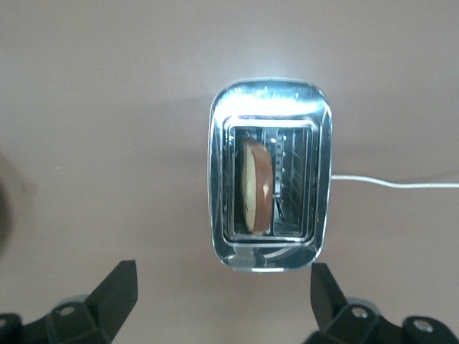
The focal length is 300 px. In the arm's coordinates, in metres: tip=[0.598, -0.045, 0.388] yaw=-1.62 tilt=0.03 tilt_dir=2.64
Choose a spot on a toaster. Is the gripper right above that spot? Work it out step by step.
Toaster: at (262, 255)
Where the gripper would land: (239, 182)
Error right in the image ≈ 0.030 m
Error up in the image ≈ -0.095 m
Image right, in the arm's axes = (cos(yaw), sin(yaw)) = (cos(-1.62), sin(-1.62)) = (-0.049, -0.999)
Image up, in the arm's axes = (-sin(yaw), cos(yaw)) = (0.999, -0.049)
Move = error right · image right + error up · image up = 0.030 · (-0.049, -0.999) + (-0.095) · (0.999, -0.049) = (-0.096, -0.025) m
Goal = tip + move = (0.598, -0.045) + (-0.096, -0.025) = (0.502, -0.070) m
Length of the move = √((-0.096)² + (-0.025)²) = 0.099 m
Lined up (within 0.02 m)? 0.099 ≥ 0.02, so no
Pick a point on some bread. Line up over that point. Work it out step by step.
Bread: at (255, 189)
Where the gripper would land: (239, 182)
Error right in the image ≈ 0.020 m
Error up in the image ≈ 0.006 m (measured in the arm's xy plane; from this camera angle, the point appears below the landing spot)
Image right, in the arm's axes = (cos(yaw), sin(yaw)) = (cos(-1.62), sin(-1.62)) = (-0.049, -0.999)
Image up, in the arm's axes = (-sin(yaw), cos(yaw)) = (0.999, -0.049)
Move = error right · image right + error up · image up = 0.020 · (-0.049, -0.999) + 0.006 · (0.999, -0.049) = (0.005, -0.020) m
Goal = tip + move = (0.598, -0.045) + (0.005, -0.020) = (0.603, -0.065) m
Length of the move = √(0.005² + (-0.020)²) = 0.021 m
Lined up before moving (within 0.02 m)? 0.021 ≥ 0.02, so no
